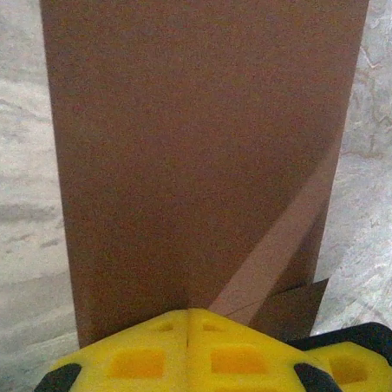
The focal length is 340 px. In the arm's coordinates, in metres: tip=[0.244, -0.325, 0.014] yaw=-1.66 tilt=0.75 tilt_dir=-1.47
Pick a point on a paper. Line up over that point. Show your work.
Paper: at (193, 149)
Going straight down, the gripper lands at: (181, 326)
Offset right in the picture ≈ 0.003 m
Offset up in the picture ≈ 0.048 m
Picture right, in the arm's axes = (cos(yaw), sin(yaw)) = (cos(-1.66), sin(-1.66)) = (-0.089, -0.996)
Picture up, in the arm's axes = (-sin(yaw), cos(yaw)) = (0.996, -0.089)
Move = offset right × picture right + offset up × picture up = 0.003 × (-0.089, -0.996) + 0.048 × (0.996, -0.089) = (0.048, -0.007) m
Target = tip + move = (0.244, -0.325) + (0.048, -0.007) = (0.292, -0.332) m
Length of the move = √(0.048² + (-0.007)²) = 0.049 m
Lined up before the move (within 0.02 m)? 0.049 ≥ 0.02, so no
